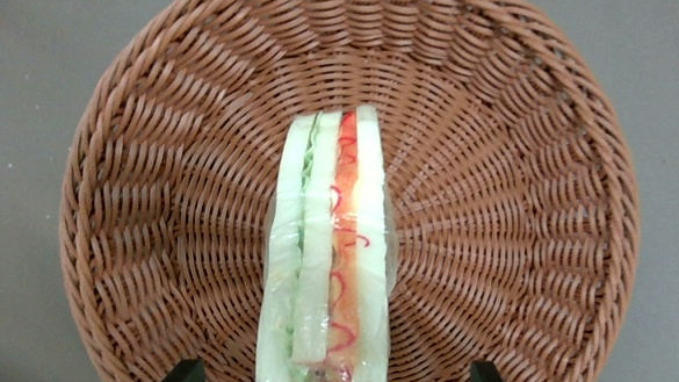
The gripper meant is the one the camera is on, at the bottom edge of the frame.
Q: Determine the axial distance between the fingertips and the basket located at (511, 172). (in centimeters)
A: 11.4 centimeters.
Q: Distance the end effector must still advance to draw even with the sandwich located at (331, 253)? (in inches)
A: Around 1.1 inches forward.
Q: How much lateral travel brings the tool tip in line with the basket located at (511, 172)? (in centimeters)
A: Estimate: 9.4 centimeters to the right.
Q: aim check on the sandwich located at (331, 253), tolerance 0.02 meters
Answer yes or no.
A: No
